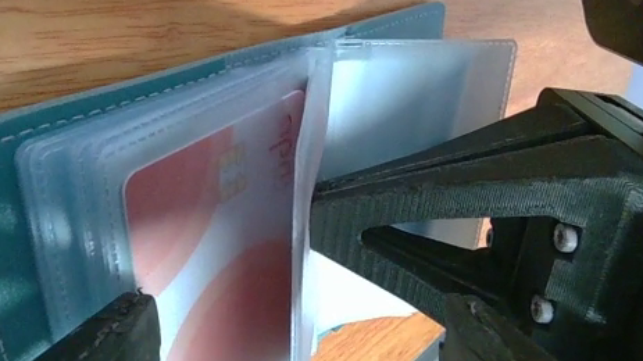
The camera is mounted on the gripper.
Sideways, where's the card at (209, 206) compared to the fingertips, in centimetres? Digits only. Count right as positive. -1.9
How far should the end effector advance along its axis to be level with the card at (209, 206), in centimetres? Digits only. 2.3
